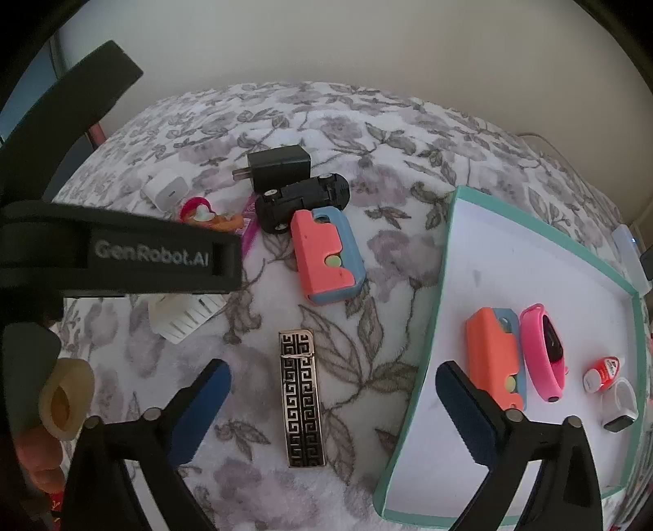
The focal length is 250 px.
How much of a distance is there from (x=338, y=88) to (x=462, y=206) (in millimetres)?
331

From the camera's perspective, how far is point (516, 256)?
0.559 feet

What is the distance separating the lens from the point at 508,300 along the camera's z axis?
6.05 inches

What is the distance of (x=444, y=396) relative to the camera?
0.096 m

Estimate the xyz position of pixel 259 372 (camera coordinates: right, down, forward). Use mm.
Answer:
(-44, 52, 143)

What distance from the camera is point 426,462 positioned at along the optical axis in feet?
0.369

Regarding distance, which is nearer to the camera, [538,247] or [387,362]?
[387,362]

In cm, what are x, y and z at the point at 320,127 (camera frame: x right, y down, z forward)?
(-1.3, -19.5, 26.1)

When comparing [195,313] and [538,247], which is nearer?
[195,313]

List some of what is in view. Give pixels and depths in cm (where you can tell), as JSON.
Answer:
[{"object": "pink band", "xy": [541, 351]}, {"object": "teal-rimmed tray", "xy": [433, 327], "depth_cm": 12.6}, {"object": "black-and-gold patterned lighter", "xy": [302, 398], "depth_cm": 12.2}]

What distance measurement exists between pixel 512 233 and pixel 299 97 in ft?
1.201

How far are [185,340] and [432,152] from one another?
0.295m

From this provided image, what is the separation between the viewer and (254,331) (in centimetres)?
15.5

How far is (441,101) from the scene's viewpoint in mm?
319

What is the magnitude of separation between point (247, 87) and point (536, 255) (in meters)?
0.574

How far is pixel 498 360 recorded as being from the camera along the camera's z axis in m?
0.116

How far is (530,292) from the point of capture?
15.5 cm
